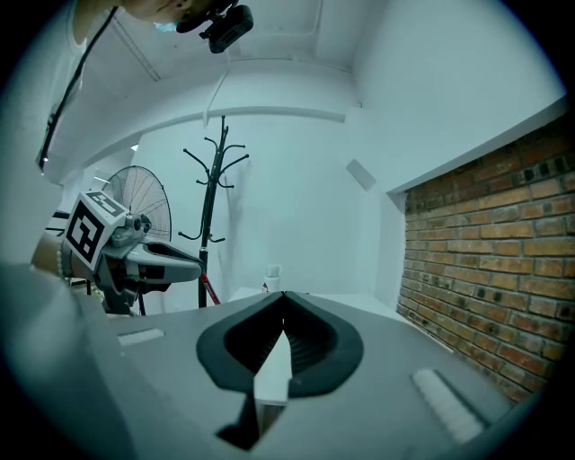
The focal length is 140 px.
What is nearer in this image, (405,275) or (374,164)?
(405,275)

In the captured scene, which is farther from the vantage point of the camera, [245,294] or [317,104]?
[317,104]

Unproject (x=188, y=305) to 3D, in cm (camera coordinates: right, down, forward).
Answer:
(-68.6, 54.4, 74.7)

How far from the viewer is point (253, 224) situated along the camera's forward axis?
0.821m

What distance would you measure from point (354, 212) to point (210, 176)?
2.854 feet

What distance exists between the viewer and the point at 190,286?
2.487 ft

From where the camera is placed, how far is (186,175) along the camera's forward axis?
33.09 inches

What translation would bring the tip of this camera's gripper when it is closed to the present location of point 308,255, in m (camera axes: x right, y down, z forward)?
(0.138, 0.114, 0.695)

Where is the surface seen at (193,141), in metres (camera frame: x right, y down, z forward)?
(-0.757, -0.703, 0.867)

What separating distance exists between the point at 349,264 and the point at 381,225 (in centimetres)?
30.6

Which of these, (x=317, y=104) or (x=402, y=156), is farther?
(x=317, y=104)

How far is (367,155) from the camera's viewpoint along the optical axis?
71.7 cm

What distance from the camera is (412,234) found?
1.965 ft

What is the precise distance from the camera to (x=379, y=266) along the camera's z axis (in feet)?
2.177

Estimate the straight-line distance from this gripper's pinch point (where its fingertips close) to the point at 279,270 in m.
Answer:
0.518

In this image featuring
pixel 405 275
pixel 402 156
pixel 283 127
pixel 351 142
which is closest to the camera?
pixel 402 156

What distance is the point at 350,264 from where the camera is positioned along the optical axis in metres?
0.796

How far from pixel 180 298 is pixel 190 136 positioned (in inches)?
50.60

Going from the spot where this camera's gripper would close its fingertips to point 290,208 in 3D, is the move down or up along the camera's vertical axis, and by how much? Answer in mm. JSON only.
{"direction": "up", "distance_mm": 170}

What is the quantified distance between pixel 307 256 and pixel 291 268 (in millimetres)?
120

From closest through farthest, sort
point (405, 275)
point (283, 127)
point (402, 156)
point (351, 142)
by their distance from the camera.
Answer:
point (402, 156), point (405, 275), point (351, 142), point (283, 127)

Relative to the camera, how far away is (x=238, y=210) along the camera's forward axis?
0.830 meters

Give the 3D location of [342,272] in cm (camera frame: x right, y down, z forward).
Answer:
(34.9, 28.0, 79.1)

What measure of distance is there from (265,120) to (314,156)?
49.7cm

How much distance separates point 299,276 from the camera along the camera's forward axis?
79.2 centimetres

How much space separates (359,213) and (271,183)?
0.603 m

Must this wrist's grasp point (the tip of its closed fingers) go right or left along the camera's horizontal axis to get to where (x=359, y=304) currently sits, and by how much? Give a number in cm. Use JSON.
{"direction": "right", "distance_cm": 36.0}
